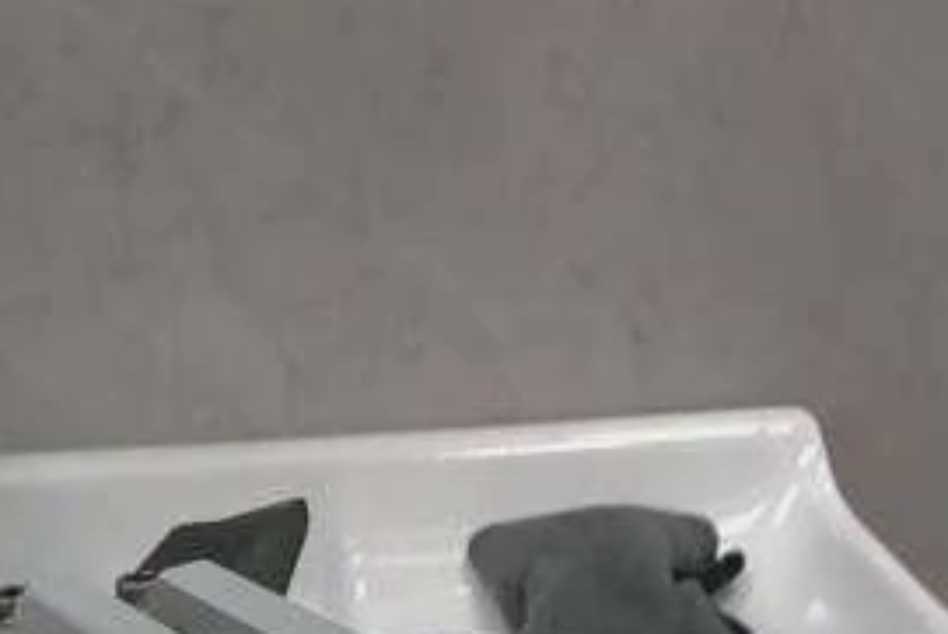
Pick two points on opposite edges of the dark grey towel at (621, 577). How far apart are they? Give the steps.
Physical size ≈ 10.3 cm
Edge pixels: (480, 577), (732, 577)
Size in pixels = 732 − 480 = 252 px
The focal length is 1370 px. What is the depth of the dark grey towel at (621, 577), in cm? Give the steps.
Depth = focal length × physical size ÷ size in pixels = 1370 × 10.3 ÷ 252 = 56.0 cm
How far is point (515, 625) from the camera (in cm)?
54.6
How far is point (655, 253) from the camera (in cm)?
62.2
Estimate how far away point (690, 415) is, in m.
0.632
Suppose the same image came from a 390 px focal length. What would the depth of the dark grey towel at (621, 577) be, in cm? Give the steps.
Depth = focal length × physical size ÷ size in pixels = 390 × 10.3 ÷ 252 = 15.9 cm
